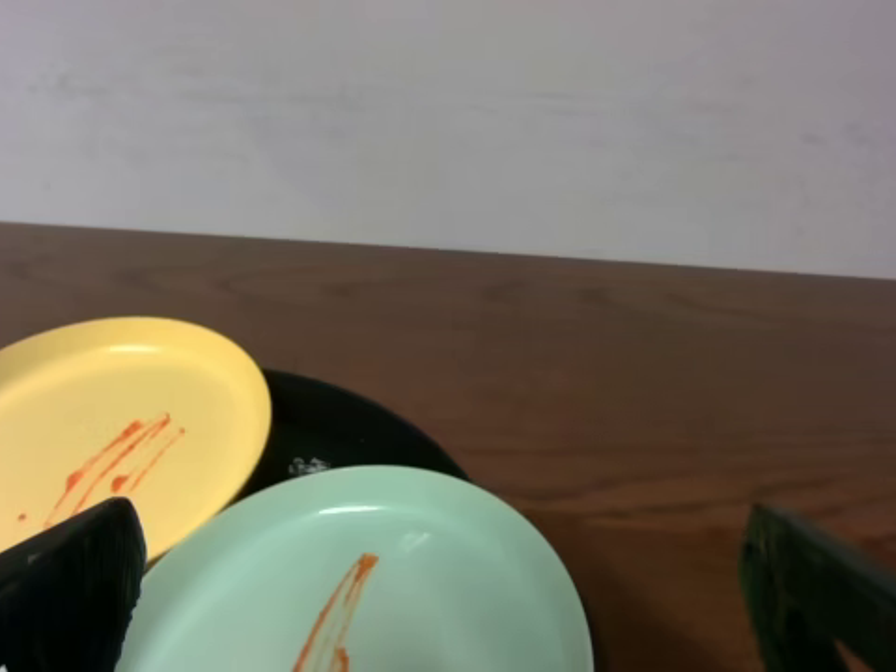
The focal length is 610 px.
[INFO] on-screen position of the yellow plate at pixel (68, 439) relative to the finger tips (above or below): above
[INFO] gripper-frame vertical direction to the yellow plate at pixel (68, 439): down
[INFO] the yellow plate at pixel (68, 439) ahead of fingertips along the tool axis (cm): 20.3
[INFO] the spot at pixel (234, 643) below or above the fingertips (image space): below
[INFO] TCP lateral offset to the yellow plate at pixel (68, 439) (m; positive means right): -0.202
